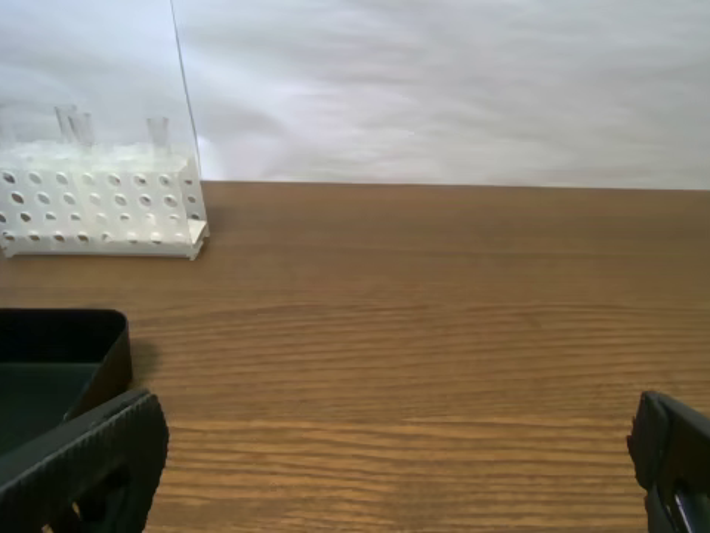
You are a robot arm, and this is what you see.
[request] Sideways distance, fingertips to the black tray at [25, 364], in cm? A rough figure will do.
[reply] left: 26 centimetres
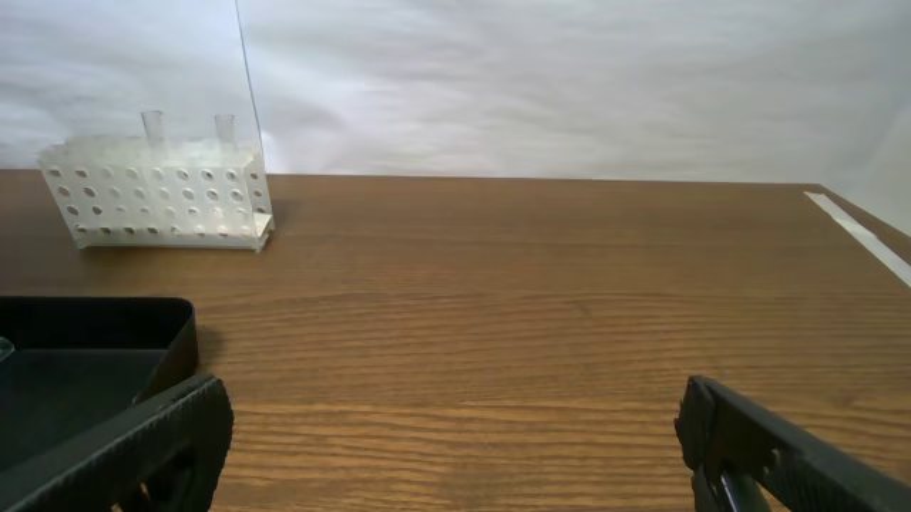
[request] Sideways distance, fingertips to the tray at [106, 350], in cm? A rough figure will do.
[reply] left: 26 centimetres
